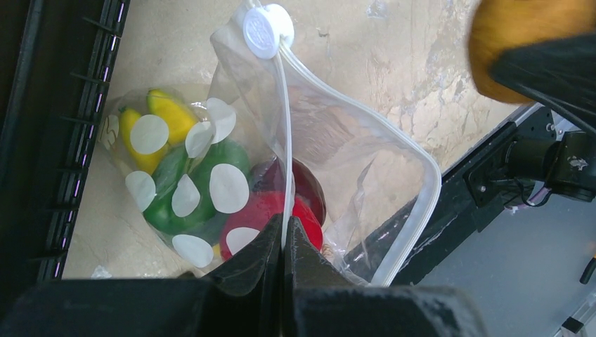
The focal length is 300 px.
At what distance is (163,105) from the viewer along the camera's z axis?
0.239 meters

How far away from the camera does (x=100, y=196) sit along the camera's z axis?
0.287 metres

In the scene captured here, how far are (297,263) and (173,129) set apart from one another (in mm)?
178

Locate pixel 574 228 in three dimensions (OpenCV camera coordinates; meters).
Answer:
(0.546, 0.118, 0.601)

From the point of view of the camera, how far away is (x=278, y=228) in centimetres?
12.0

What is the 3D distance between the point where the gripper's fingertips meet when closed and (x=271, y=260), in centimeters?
5.8

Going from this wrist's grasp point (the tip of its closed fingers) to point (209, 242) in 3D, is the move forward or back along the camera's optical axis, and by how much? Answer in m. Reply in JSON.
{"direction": "forward", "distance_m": 0.038}

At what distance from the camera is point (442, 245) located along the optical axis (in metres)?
0.467

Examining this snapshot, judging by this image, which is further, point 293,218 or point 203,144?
point 203,144

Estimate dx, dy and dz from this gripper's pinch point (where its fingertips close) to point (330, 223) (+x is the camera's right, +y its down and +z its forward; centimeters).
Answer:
(4.5, 4.6, 24.9)

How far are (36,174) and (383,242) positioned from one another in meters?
0.382

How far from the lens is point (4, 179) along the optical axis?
0.140 meters

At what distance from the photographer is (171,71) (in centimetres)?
28.9

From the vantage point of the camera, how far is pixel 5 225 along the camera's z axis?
0.152m

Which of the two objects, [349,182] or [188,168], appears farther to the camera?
[349,182]

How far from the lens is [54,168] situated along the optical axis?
17.2 centimetres

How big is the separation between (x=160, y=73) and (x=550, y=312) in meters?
0.841

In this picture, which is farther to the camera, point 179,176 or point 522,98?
point 179,176

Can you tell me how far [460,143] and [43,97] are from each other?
47.4cm

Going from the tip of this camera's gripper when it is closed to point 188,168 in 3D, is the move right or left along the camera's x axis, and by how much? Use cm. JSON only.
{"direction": "left", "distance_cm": 6.3}

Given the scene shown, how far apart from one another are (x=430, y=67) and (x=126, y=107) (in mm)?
362

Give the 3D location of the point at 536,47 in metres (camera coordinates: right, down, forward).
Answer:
(0.086, -0.045, 0.110)

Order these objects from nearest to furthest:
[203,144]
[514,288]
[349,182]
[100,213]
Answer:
[203,144]
[100,213]
[349,182]
[514,288]

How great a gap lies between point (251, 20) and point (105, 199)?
10.60 inches

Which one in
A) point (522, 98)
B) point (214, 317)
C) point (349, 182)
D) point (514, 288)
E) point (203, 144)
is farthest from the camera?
point (514, 288)

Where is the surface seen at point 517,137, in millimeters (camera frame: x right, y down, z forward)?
(339, -50, 472)

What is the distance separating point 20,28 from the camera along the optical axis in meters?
0.126
